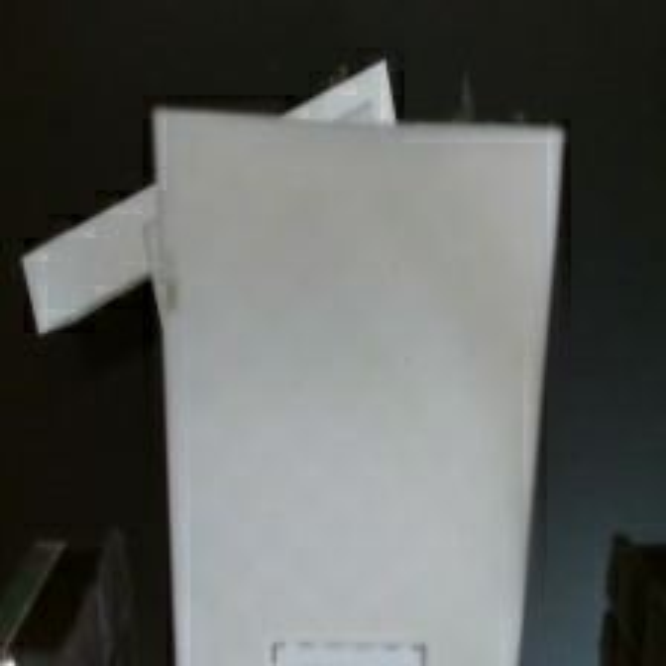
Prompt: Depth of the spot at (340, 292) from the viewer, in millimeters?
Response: 68

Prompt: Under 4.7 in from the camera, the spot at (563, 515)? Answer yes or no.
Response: No

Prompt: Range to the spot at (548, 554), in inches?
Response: 10

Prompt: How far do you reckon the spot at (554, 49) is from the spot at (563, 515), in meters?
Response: 0.14

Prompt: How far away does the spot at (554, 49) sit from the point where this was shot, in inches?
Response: 10

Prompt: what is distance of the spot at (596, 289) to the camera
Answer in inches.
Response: 10

